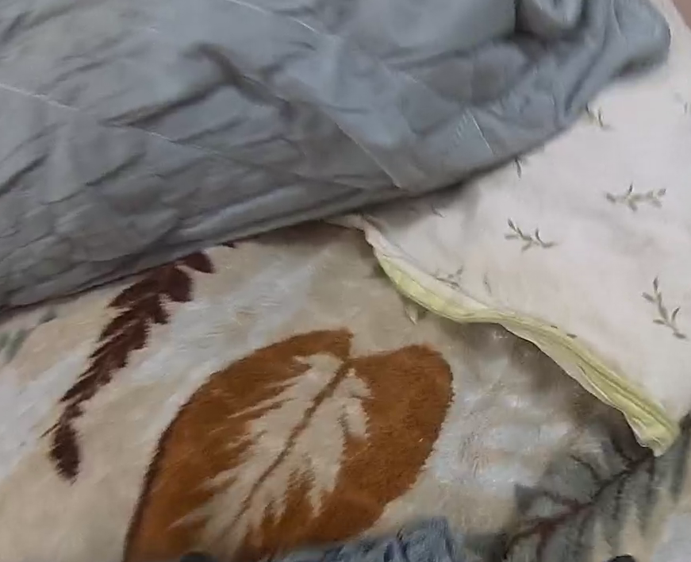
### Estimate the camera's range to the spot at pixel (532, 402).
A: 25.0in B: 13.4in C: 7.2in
C

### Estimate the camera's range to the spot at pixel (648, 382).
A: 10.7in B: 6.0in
B

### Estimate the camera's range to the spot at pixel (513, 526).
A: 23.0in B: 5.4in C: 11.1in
B

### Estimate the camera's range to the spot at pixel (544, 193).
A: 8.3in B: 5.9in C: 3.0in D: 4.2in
A

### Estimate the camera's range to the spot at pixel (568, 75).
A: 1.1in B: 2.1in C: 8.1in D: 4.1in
C

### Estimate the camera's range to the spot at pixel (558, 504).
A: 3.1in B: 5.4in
B

